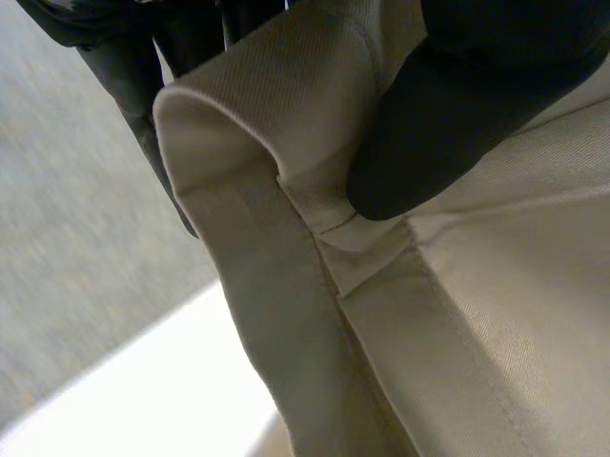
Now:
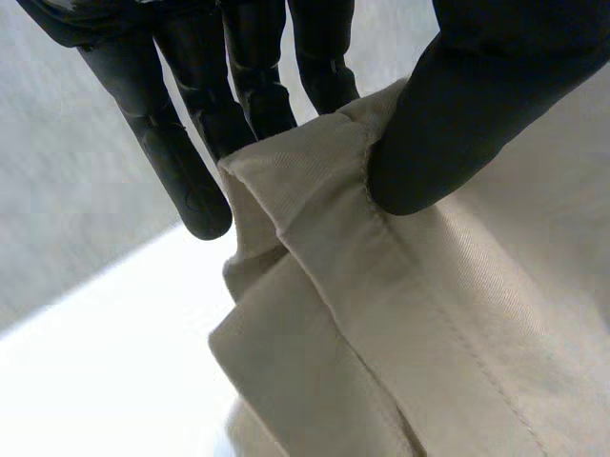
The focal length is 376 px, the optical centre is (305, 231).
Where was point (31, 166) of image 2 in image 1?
[97, 225]
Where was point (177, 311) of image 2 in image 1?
[229, 360]
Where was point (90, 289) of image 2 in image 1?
[147, 338]
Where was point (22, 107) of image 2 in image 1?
[91, 174]
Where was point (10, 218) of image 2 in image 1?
[79, 273]
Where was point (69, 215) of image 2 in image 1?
[128, 268]
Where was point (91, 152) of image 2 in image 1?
[148, 209]
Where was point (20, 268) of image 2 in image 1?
[86, 320]
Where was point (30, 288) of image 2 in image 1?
[94, 337]
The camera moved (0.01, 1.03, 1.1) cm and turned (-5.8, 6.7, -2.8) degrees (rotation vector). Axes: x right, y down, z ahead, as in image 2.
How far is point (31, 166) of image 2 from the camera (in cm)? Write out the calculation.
Same point in image 1: (97, 225)
Lens distortion: small
Without the rotation = (97, 225) rotated by (5.8, -6.7, 2.8) degrees = (35, 173)
Shift in y = 173 - 166 = 7 px, too small to triangulate
Depth: about 58.1 cm
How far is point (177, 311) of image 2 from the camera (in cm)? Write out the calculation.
Same point in image 1: (229, 360)
Lens distortion: small
Without the rotation = (229, 360) rotated by (5.8, -6.7, 2.8) degrees = (179, 317)
Shift in y = 317 - 311 = 6 px, too small to triangulate
Depth: about 47.9 cm
